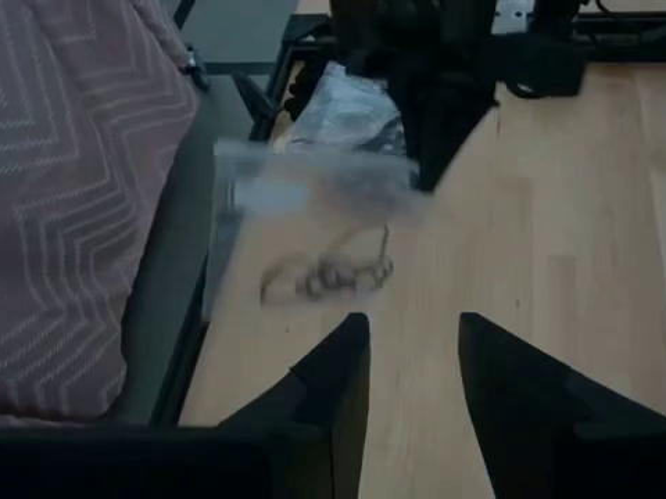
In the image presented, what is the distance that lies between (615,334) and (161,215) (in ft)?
4.344

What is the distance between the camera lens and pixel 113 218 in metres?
1.204

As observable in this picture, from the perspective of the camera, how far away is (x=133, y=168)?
4.140 ft

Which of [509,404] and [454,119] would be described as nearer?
[509,404]

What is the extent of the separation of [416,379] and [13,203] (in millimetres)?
916

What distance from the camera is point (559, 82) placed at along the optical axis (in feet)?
0.778

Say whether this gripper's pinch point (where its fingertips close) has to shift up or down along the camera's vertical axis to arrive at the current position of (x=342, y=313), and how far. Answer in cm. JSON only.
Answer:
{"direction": "down", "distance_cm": 4.9}

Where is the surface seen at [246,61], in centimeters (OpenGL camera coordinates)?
(-34.2, 75.3, -183.9)

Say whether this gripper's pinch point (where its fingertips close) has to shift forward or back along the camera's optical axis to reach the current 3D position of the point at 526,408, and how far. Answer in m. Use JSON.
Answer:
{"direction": "back", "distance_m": 0.040}

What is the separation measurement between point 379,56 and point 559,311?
0.986ft

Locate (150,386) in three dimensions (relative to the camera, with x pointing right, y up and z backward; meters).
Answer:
(-0.474, -0.358, -1.217)

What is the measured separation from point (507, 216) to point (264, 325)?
29.5cm

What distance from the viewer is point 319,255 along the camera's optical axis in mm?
519

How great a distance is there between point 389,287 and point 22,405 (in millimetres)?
898

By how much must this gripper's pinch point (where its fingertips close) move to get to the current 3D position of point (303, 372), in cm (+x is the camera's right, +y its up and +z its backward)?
(-2.5, 0.0, 3.5)

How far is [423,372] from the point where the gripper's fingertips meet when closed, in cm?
34.8

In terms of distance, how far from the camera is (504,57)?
24.1 centimetres

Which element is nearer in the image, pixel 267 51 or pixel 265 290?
pixel 265 290

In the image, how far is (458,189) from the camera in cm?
52.3

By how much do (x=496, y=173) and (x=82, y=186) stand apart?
3.195 ft

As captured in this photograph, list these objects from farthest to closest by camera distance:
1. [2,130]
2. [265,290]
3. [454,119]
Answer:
[2,130], [265,290], [454,119]

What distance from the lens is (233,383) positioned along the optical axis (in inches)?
18.53

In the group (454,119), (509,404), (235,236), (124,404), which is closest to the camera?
(509,404)

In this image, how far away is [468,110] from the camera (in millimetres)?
302

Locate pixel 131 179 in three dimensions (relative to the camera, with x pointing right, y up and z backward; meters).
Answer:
(-0.538, 0.188, -1.259)

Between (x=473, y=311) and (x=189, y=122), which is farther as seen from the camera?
(x=189, y=122)

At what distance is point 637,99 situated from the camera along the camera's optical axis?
52.9 centimetres
